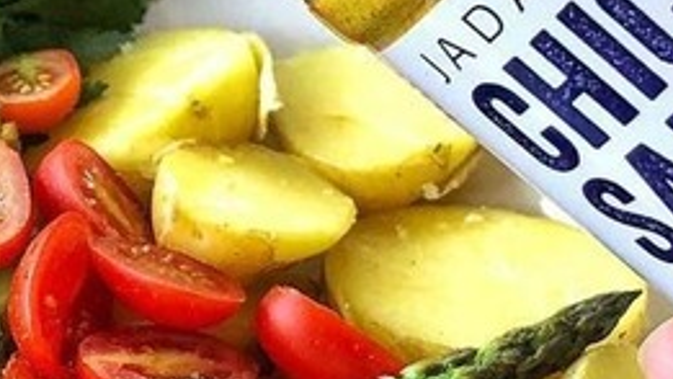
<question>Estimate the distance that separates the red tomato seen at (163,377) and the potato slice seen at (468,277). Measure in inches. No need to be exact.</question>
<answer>2 in</answer>
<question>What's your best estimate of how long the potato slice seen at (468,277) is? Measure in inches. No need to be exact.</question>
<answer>2 in</answer>
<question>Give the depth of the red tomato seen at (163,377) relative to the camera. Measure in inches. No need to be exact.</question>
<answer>19 in</answer>
